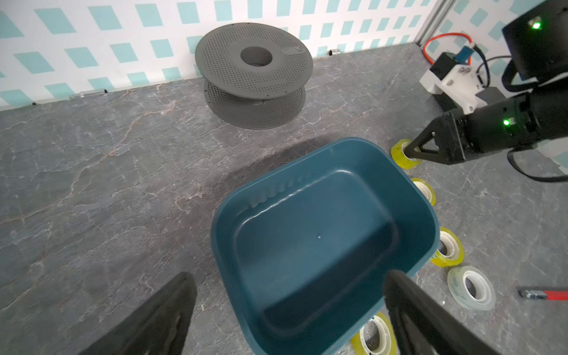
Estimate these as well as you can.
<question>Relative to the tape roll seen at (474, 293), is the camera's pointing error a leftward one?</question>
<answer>Yes</answer>
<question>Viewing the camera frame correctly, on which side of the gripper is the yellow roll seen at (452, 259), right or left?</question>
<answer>Right</answer>
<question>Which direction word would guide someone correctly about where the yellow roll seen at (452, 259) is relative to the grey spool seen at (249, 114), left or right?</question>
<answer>Right</answer>
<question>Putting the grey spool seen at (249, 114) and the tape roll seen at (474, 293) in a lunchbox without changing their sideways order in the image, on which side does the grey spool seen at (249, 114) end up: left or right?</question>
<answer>Left</answer>
